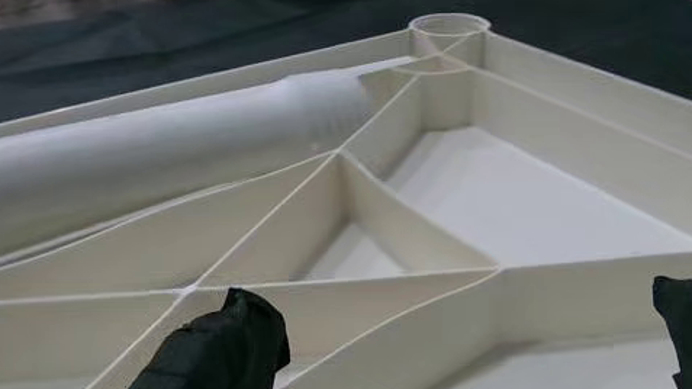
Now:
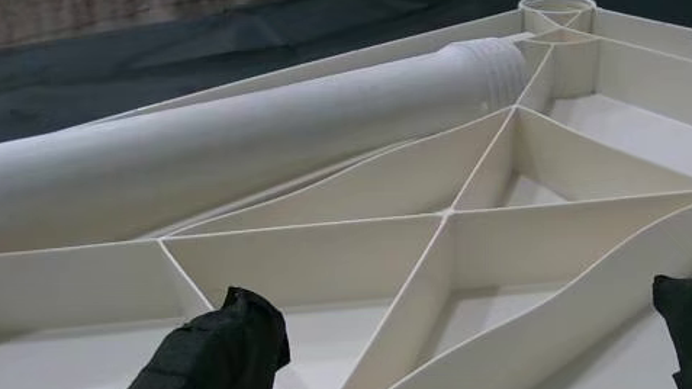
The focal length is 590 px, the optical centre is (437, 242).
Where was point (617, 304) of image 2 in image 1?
out of view
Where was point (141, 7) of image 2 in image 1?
[33, 3]
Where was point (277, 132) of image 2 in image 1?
[58, 187]
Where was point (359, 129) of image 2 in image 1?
[162, 179]
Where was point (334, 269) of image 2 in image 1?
[93, 352]
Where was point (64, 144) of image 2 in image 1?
out of view
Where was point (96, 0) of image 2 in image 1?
out of view
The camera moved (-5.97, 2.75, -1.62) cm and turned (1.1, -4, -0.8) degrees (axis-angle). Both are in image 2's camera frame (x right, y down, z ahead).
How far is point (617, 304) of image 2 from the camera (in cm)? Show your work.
Same point in image 1: out of view, so can't triangulate
Depth ≈ 18.8 cm
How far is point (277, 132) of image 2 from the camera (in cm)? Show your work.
Same point in image 1: (58, 187)
Lens distortion: small
Without the rotation = (58, 187) rotated by (-1.1, 4, 0.8) degrees = (115, 196)
Shift in x = 115 - 277 = -162 px
Pixels from centre = 115 - 437 = -322 px
Depth = (focal length * move right - pixels from centre * move ahead) / shift = (590 * (-5.97) - (-322) * (-1.62)) / (-162) = (-3522.3 - 521.64) / (-162) = -4043.94 / (-162) = 25.0 cm
